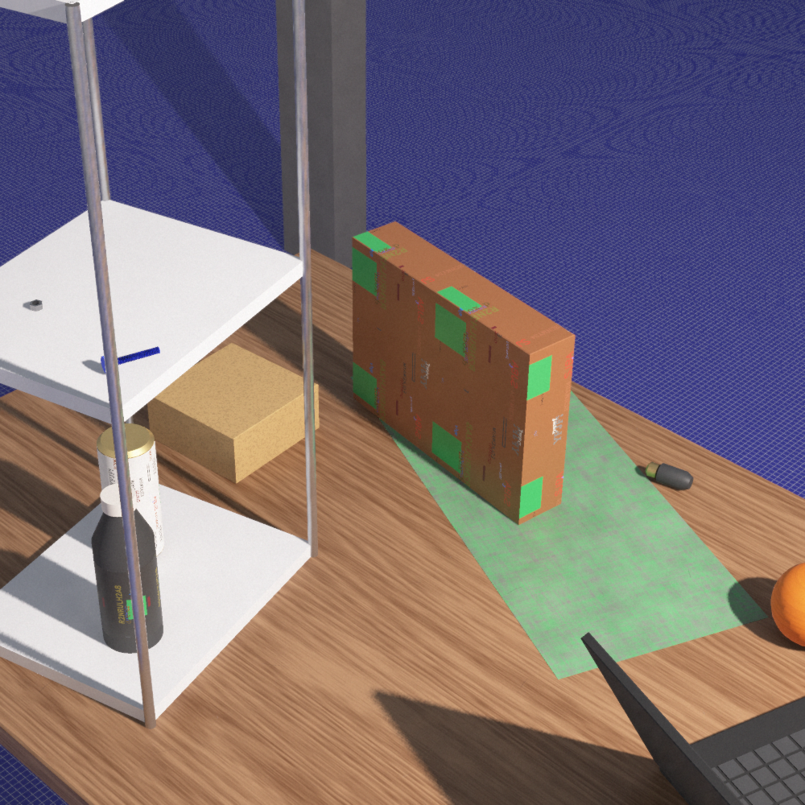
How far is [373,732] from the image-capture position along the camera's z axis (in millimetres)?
1420

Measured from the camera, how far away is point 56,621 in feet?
4.954

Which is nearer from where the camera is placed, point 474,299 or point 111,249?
point 111,249

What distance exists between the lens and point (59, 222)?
12.140 feet

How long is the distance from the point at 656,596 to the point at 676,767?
32.6 cm

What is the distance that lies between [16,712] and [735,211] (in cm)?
268.4

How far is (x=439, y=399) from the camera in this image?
1.690 m

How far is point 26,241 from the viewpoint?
3.627 metres

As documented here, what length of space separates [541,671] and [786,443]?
5.487 ft

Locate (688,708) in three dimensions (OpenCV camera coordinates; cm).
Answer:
(25.2, 26.9, 144.7)

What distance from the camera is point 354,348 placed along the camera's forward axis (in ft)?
5.876

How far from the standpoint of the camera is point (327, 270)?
2.064 metres

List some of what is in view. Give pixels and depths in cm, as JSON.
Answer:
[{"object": "bottle", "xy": [117, 576], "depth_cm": 142.4}, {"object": "plug", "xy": [670, 476], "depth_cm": 169.5}]

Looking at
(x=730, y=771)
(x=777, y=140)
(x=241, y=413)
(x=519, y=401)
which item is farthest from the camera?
(x=777, y=140)

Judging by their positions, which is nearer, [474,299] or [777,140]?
[474,299]

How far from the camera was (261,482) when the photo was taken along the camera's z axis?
170.7cm

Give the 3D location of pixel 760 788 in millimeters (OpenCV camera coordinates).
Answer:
(295, 318, 1357)

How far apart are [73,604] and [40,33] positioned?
3.369 m
